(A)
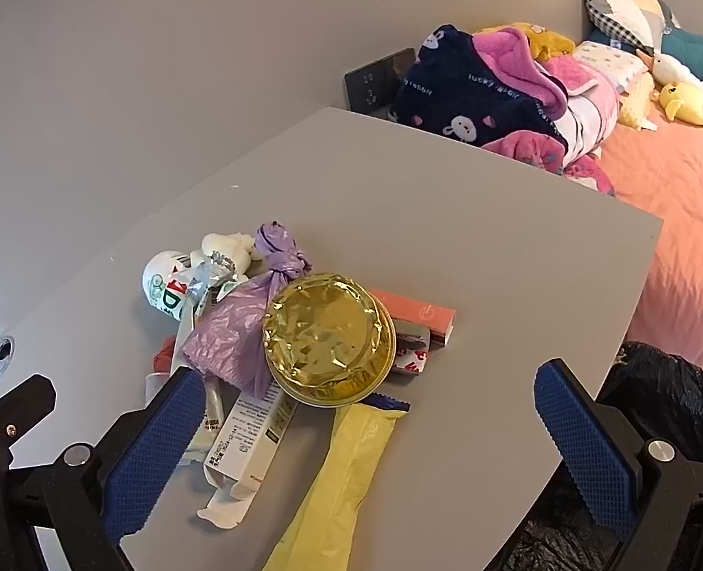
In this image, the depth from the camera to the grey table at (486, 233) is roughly 33.8 centimeters.
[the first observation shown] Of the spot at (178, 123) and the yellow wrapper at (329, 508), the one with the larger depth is the spot at (178, 123).
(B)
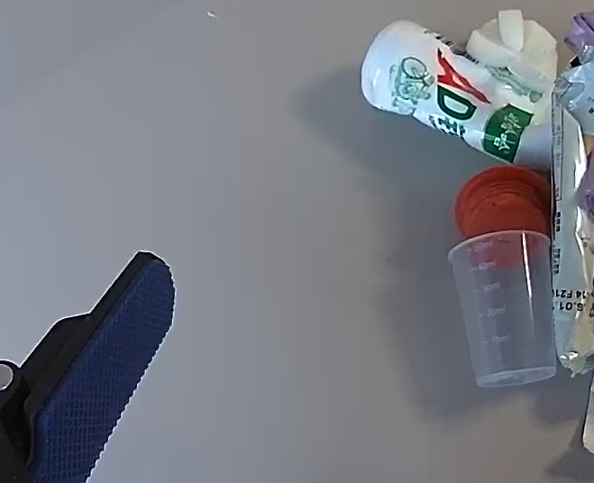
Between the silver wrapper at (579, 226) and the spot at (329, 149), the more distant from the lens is the spot at (329, 149).
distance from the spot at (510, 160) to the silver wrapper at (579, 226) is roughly 6.1 centimeters
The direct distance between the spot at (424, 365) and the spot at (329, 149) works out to 11.9 centimeters.
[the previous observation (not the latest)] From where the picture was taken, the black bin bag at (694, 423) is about 28.8 centimeters away.
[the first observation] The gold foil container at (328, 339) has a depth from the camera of 21.9 centimeters.
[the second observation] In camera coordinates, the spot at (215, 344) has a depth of 23.5 centimeters.
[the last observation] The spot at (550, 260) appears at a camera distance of 20.0 centimeters.
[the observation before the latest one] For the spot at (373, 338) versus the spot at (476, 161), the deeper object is the spot at (476, 161).
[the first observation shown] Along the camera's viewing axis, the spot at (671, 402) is 30.7 centimeters out.
